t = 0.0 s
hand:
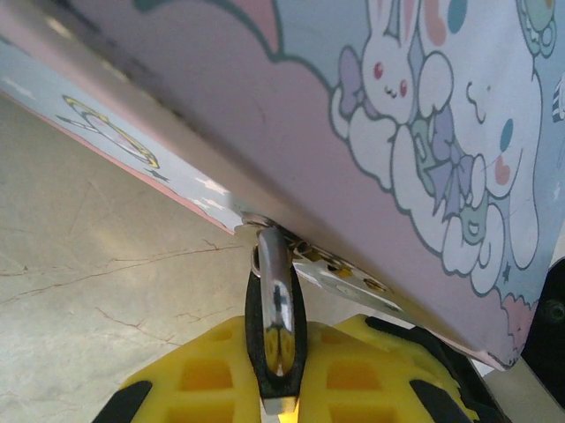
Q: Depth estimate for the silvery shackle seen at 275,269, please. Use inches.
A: 2.7 inches
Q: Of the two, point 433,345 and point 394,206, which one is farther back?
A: point 433,345
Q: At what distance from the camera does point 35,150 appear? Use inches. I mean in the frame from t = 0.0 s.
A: 3.7 inches
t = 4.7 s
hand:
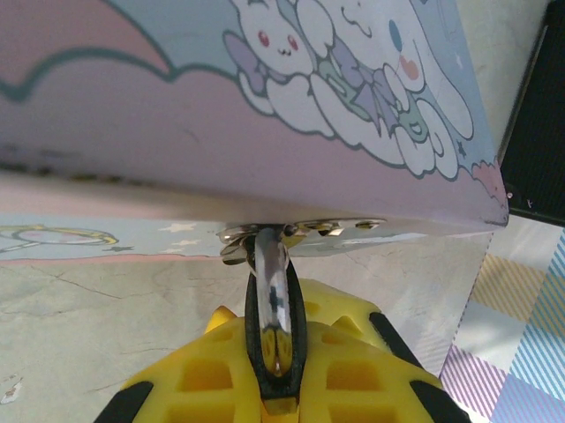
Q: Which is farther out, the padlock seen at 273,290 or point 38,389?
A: point 38,389
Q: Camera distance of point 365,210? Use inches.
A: 2.8 inches
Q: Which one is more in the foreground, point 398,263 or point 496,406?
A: point 398,263
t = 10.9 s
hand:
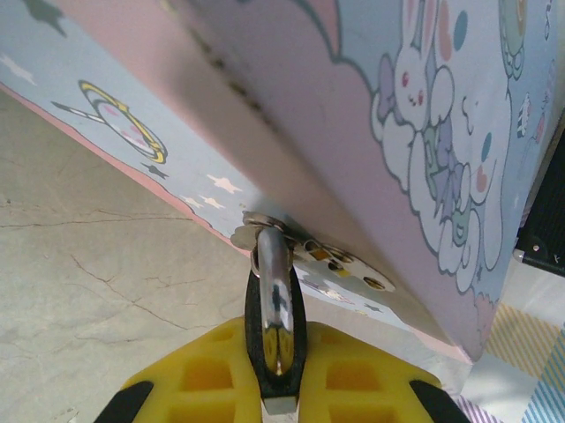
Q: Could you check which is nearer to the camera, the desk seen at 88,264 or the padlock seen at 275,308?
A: the padlock
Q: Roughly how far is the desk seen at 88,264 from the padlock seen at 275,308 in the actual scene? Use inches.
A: 3.2 inches
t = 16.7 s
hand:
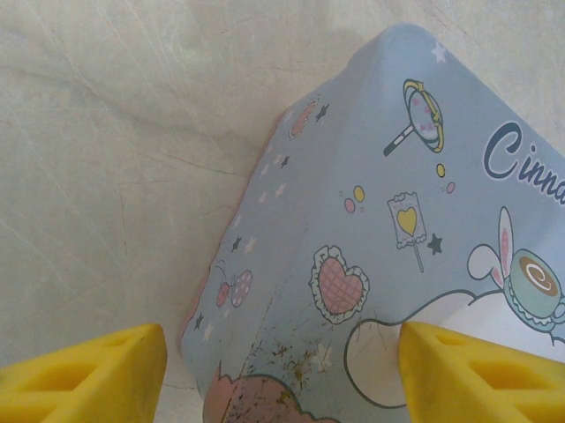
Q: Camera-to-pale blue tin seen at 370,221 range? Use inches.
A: 3.7 inches
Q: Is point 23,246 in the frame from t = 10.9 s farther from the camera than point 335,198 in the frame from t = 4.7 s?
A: yes
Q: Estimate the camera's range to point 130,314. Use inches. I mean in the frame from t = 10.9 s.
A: 5.2 inches
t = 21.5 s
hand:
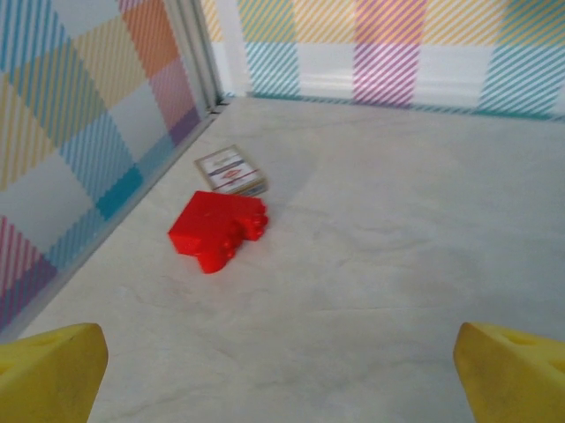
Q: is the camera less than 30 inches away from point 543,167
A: yes
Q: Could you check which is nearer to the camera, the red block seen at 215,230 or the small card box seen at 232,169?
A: the red block
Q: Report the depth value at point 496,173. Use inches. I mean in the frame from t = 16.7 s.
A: 4.5 inches
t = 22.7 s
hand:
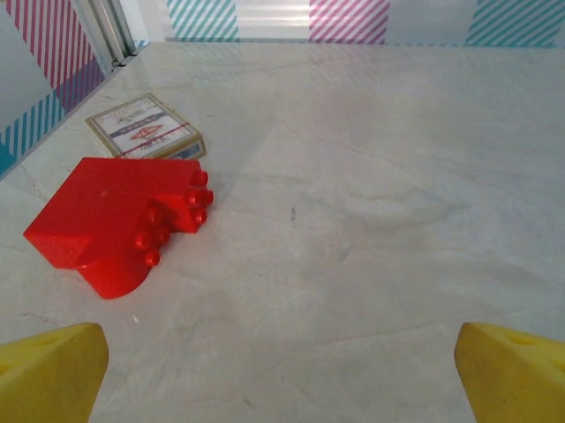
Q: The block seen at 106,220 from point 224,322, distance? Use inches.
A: 3.1 inches
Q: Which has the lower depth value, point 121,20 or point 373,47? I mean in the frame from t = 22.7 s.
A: point 373,47
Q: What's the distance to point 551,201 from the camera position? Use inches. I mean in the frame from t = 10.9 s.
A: 17.2 inches
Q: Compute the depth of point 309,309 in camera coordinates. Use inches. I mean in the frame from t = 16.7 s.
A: 3.4 inches
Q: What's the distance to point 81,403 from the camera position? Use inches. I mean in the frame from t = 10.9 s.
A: 5.1 inches
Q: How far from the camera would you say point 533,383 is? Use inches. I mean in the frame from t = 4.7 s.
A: 21.0 inches
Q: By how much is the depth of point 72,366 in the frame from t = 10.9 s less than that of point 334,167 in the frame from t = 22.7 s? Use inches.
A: 4.7 inches
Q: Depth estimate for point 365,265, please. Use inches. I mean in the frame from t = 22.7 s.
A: 7.3 inches
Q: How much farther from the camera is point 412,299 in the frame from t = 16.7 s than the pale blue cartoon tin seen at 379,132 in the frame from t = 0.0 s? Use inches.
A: 1.5 inches
